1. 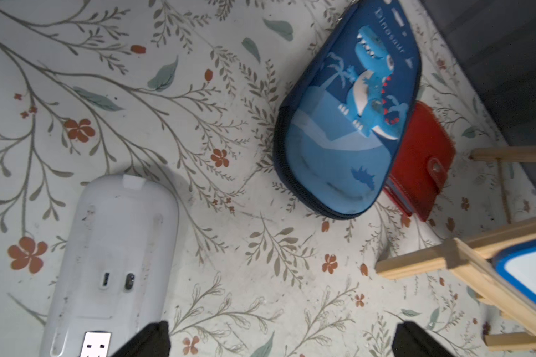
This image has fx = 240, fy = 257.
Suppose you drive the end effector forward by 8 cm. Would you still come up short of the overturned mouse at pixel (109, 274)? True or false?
False.
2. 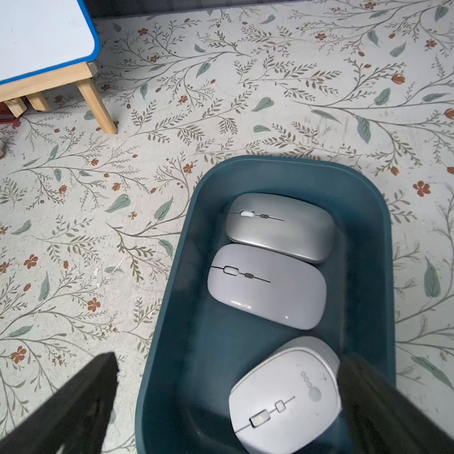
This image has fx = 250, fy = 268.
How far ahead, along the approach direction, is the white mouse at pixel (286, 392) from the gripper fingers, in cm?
Close to 5.6 cm.
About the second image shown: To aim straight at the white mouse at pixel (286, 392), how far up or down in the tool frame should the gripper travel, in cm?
Target offset 10.4 cm down.
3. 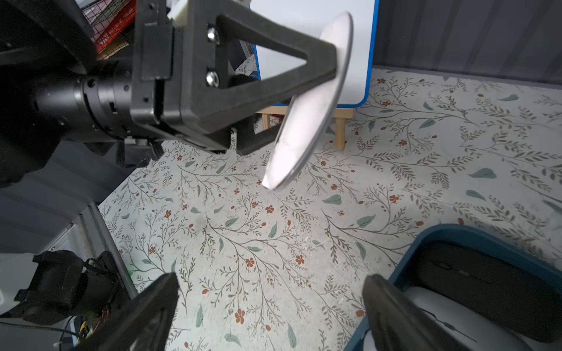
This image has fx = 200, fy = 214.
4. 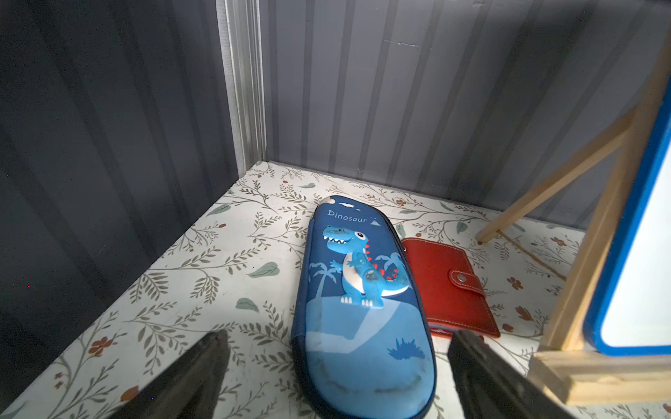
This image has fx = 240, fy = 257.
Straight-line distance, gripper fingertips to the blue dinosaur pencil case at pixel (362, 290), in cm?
Roughly 11.1 cm.
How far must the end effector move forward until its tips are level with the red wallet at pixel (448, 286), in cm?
About 11.8 cm along the axis.
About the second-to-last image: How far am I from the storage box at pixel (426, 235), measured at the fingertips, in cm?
It measures 22.6 cm.
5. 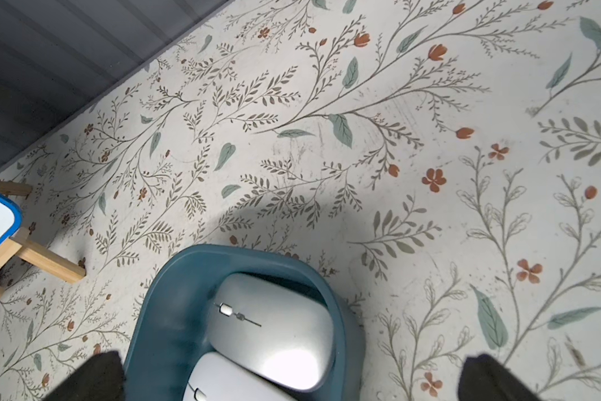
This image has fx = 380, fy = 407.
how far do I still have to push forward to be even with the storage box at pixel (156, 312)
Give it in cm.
About 14.8 cm.
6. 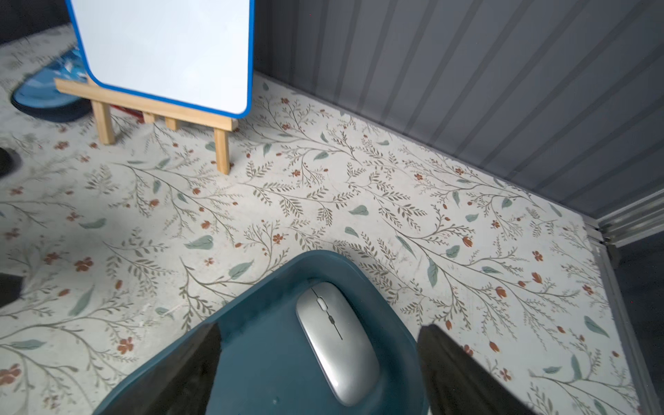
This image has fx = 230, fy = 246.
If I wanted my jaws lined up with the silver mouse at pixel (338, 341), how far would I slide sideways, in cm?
Just about 1.5 cm to the right.
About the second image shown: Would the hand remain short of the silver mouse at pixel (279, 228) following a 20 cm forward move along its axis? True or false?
False.
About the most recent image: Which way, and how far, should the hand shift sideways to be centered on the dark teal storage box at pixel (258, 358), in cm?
Roughly 6.6 cm to the left.
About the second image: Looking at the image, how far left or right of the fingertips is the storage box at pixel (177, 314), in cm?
Should be 4.6 cm to the left.
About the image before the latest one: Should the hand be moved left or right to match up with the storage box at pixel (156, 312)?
Left.
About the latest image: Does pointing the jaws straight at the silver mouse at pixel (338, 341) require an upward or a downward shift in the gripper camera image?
That's a move down.
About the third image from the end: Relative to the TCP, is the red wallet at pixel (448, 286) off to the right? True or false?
True.
